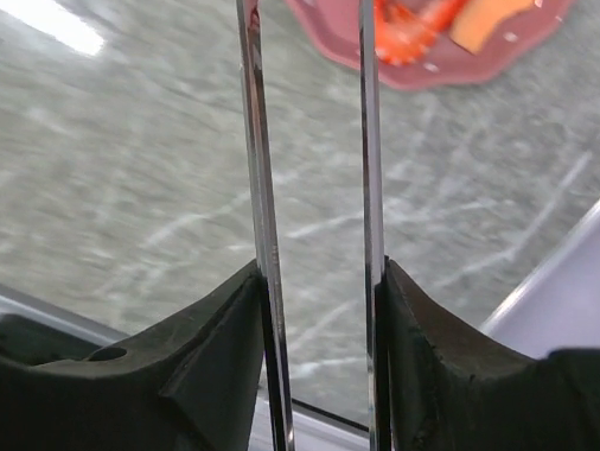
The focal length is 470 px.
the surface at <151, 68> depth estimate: 28.4 centimetres
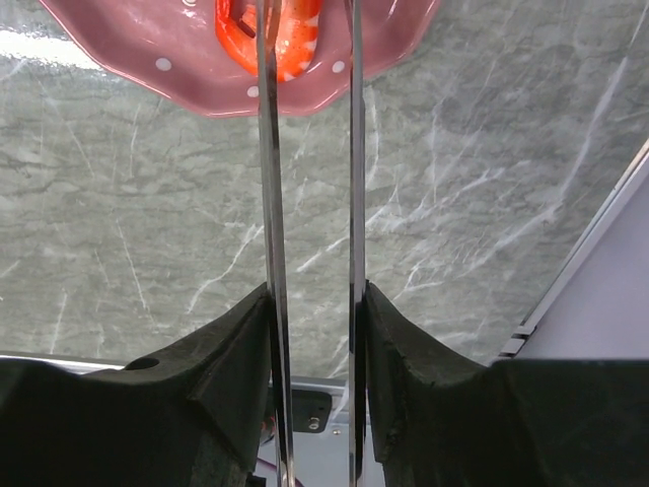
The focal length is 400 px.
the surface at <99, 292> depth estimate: 30.9 centimetres
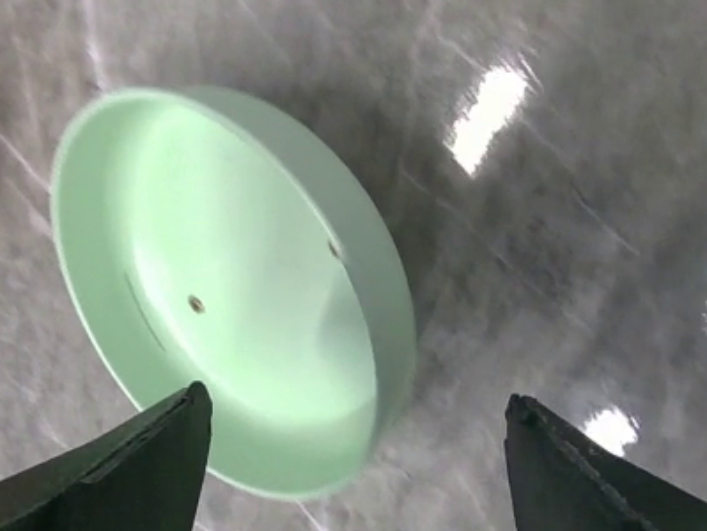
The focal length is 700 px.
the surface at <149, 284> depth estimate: 22.0 centimetres
